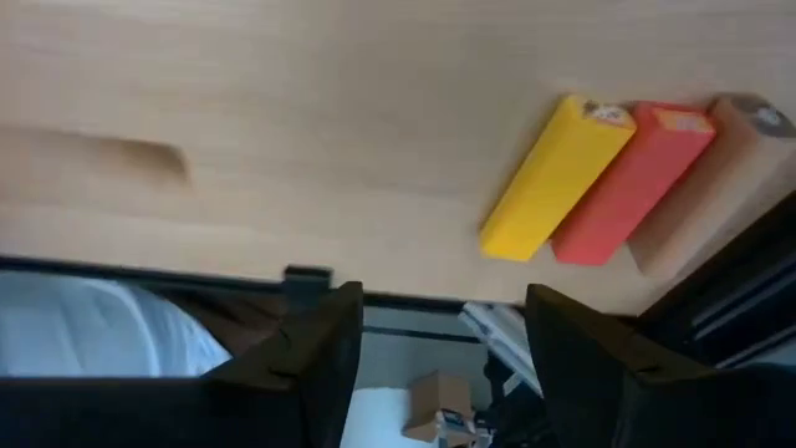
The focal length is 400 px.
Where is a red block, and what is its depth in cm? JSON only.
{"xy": [632, 183], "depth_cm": 13.9}
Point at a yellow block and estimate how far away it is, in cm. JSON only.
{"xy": [556, 177], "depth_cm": 14.0}
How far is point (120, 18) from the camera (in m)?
0.12
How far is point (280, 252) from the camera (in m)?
0.20
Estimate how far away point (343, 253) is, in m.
0.20
